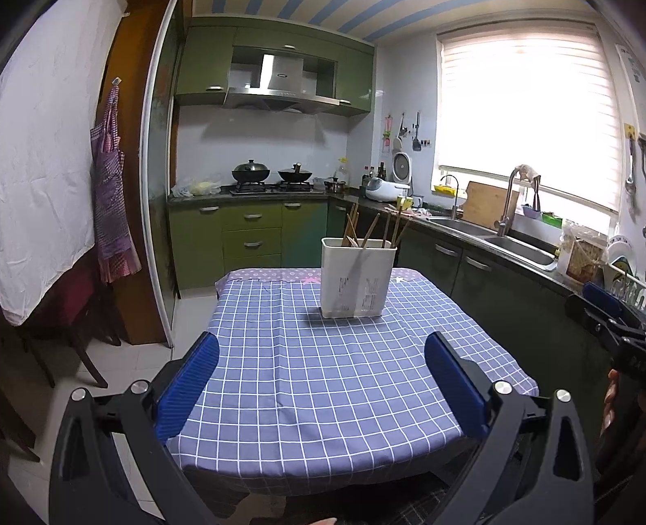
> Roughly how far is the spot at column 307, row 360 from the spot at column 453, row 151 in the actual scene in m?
About 1.79 m
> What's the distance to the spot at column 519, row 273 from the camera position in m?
About 0.73 m
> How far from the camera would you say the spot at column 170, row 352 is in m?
About 1.25 m
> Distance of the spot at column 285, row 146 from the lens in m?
About 2.25 m
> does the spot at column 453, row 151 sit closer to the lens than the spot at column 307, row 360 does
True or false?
False
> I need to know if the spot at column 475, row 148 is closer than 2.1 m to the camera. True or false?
True
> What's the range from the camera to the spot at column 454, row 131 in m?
About 1.48 m
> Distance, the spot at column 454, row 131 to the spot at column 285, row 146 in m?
About 1.55 m
